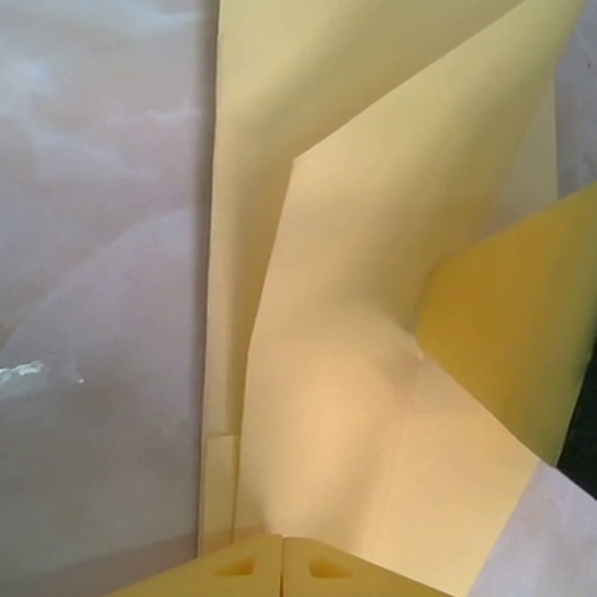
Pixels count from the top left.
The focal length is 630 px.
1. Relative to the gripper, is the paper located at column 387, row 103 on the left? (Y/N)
N
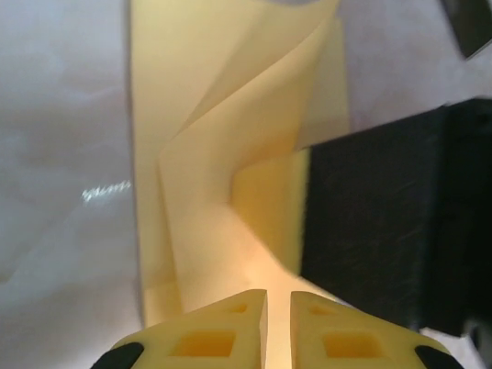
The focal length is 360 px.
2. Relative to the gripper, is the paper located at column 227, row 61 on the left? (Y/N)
Y
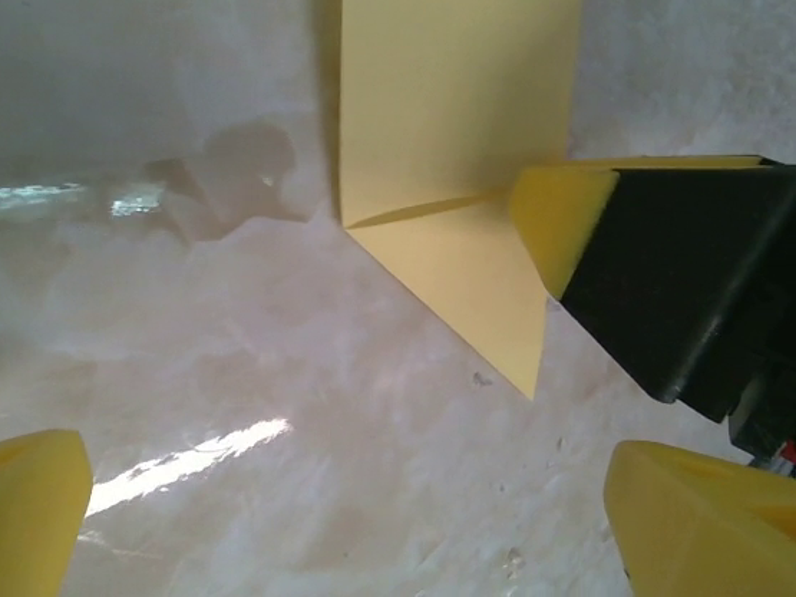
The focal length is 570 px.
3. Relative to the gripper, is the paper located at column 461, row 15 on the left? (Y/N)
N
